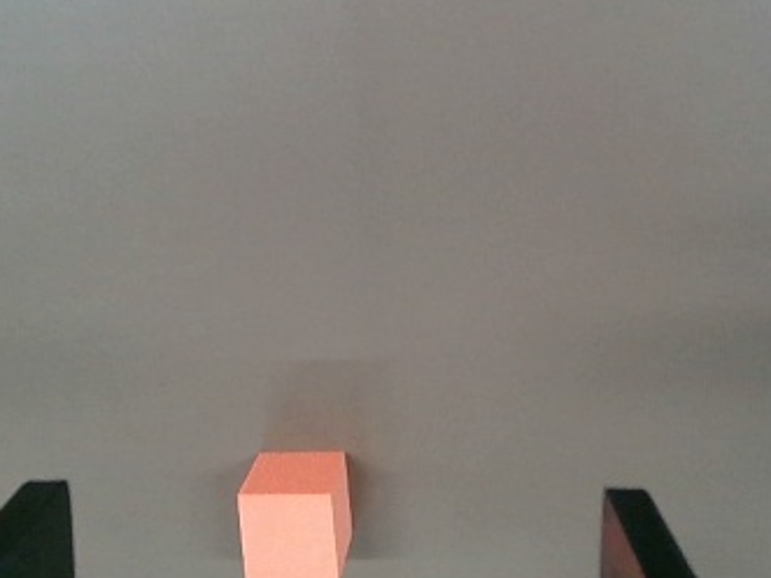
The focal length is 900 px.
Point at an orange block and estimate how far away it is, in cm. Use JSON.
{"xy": [292, 497], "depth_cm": 56.3}
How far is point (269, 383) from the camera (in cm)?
61.1
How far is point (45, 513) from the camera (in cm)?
13.8
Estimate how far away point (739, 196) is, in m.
0.566
